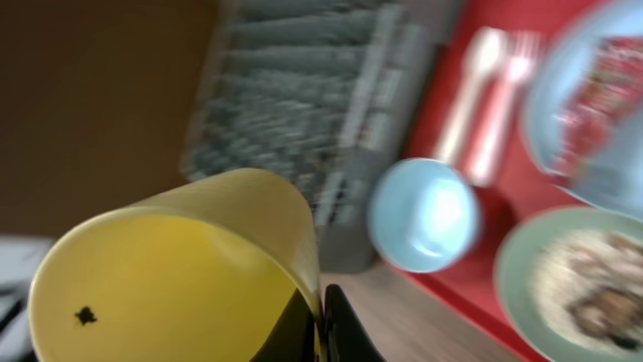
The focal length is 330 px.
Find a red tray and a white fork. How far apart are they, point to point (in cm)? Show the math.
Red tray: at (460, 286), depth ≈ 33.9 cm
White fork: at (480, 170), depth ≈ 33.7 cm
Difference in the image plane ≈ 12.2 cm
Depth difference = 33.9 − 33.7 = 0.2 cm
Total distance = √(difference in the image plane² + depth difference²) = √(12.2² + 0.2²) = 12.2 cm
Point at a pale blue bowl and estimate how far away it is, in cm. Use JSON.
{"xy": [423, 219], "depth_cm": 38.1}
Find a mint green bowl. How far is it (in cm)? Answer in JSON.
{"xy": [544, 227], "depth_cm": 26.7}
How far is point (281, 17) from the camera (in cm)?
59.7
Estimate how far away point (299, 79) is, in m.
0.56
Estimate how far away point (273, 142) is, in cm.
61.0
